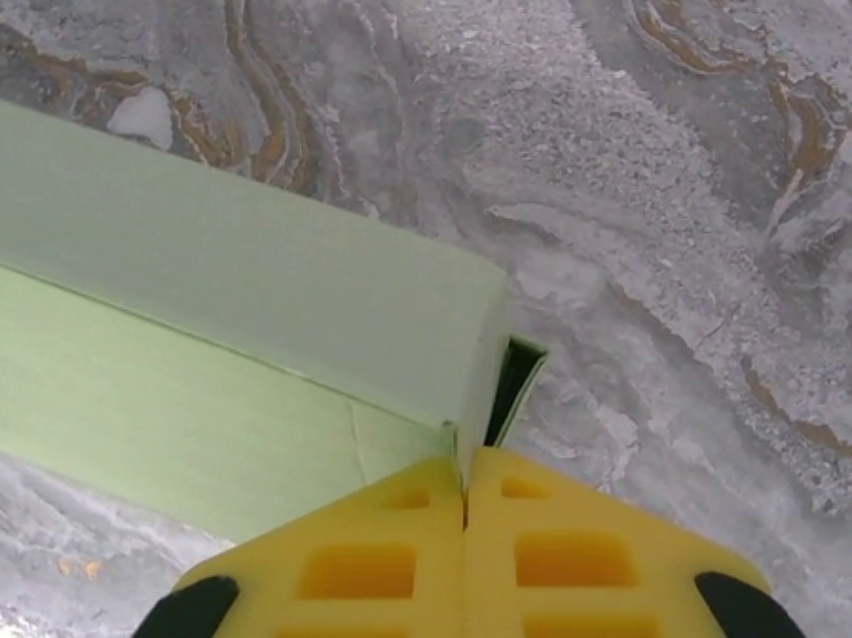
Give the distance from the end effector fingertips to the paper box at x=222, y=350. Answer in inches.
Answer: 1.4
